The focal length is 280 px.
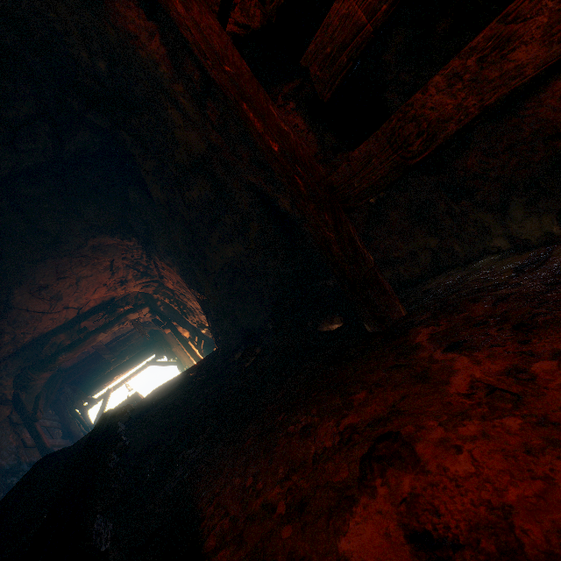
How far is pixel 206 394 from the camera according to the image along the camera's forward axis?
10.0 ft

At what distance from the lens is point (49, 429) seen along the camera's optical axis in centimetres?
866

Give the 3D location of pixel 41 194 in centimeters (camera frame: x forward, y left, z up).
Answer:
(541, 461, 167)

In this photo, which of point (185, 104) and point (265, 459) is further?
point (185, 104)

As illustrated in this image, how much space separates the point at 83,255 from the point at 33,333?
276 centimetres

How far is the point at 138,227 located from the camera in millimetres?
6645

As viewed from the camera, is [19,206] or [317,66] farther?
[19,206]

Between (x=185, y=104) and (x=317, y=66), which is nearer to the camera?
(x=317, y=66)

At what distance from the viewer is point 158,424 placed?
296 cm

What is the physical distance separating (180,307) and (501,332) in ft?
27.1

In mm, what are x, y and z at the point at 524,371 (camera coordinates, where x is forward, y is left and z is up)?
(848, -738, -274)

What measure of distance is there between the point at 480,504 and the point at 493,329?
67 centimetres

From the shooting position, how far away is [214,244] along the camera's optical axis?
4.48 meters

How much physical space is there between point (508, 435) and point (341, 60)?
1.54 meters

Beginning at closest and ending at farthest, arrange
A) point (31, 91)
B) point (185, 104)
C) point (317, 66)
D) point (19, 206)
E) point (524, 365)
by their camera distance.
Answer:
point (524, 365) < point (317, 66) < point (185, 104) < point (31, 91) < point (19, 206)

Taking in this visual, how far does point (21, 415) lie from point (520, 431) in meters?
10.5

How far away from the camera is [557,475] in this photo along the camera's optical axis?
1.97 ft

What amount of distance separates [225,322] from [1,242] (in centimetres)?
467

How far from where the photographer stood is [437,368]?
1.04 m

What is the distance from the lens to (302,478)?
0.98 m

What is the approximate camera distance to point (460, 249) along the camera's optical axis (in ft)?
7.16

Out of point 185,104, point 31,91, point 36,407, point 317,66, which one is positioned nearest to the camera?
point 317,66

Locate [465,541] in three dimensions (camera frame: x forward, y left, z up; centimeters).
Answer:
(58, -38, -54)
